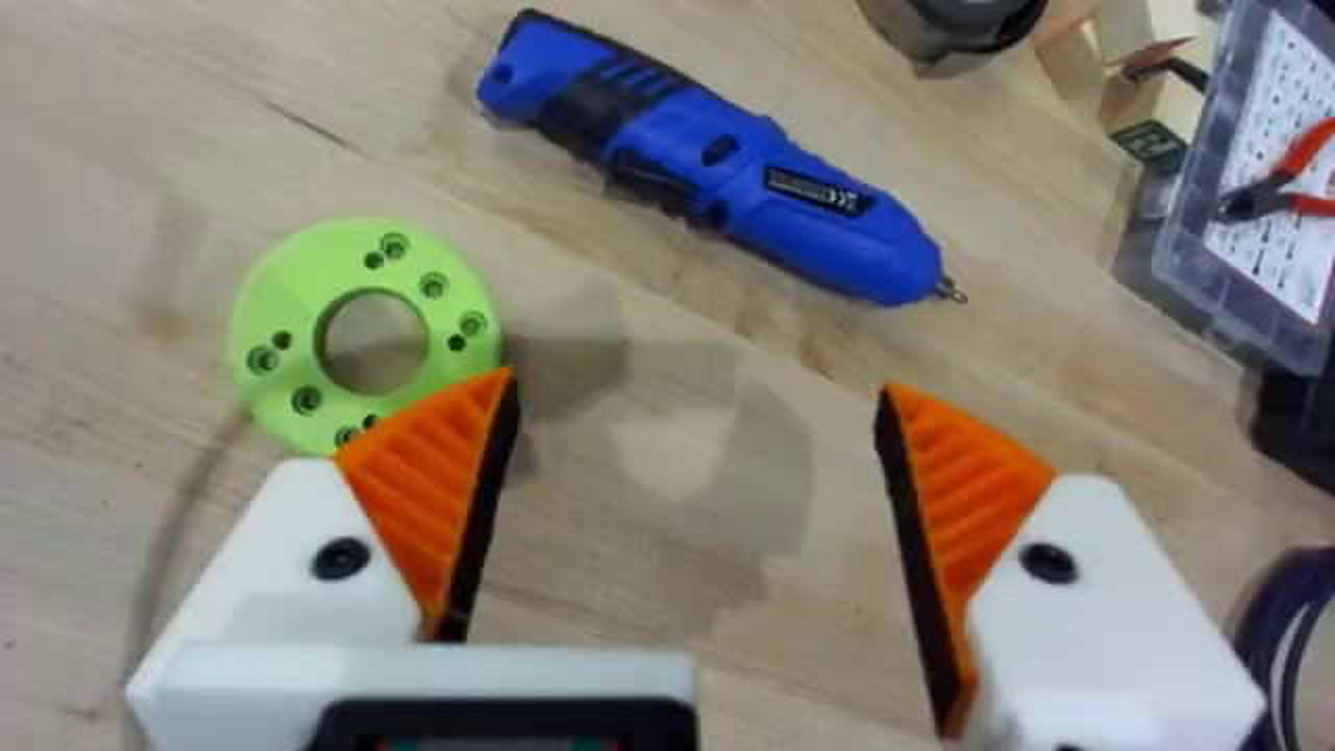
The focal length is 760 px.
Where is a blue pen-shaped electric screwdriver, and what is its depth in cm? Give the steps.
Location: (697, 155)
Edges: (704, 226), (760, 116)
Span in the image = √((760 − 704)² + (226 − 116)²) = 123 px
Actual span ≈ 4.7 cm
Depth = focal length × actual span / span in the image = 760 × 4.7 / 123 = 29.0 cm
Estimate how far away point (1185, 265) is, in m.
0.385
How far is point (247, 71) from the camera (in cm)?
27.1
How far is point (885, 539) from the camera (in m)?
0.357
